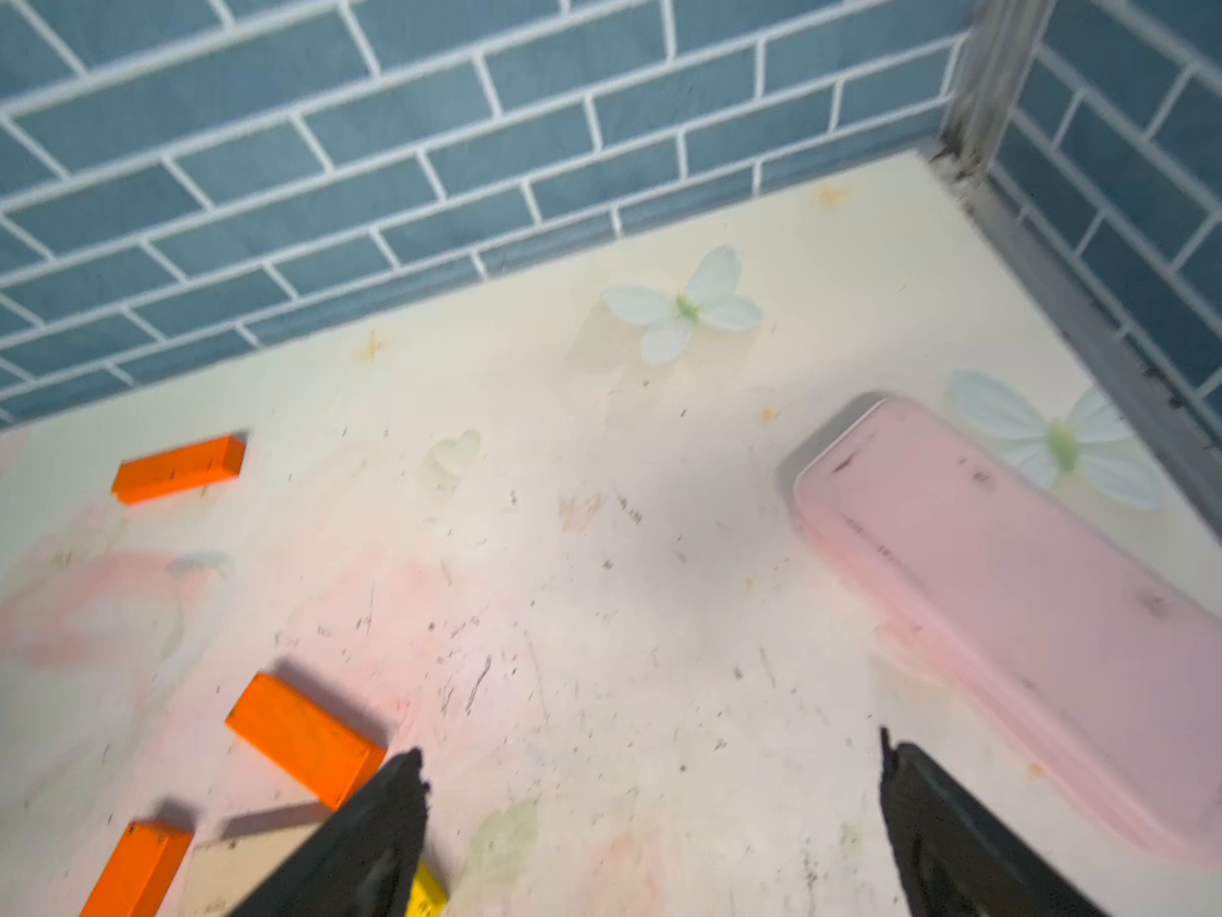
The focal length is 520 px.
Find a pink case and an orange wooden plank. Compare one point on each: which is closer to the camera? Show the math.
Pink case: pixel (1166, 720), depth ≈ 19.5 cm
Orange wooden plank: pixel (194, 466), depth ≈ 37.4 cm
Depths: 19.5 < 37.4
Answer: pink case
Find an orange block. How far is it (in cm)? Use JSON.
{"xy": [326, 756], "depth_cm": 26.2}
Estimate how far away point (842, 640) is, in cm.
25.6
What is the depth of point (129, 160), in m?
0.336
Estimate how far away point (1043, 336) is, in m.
0.313
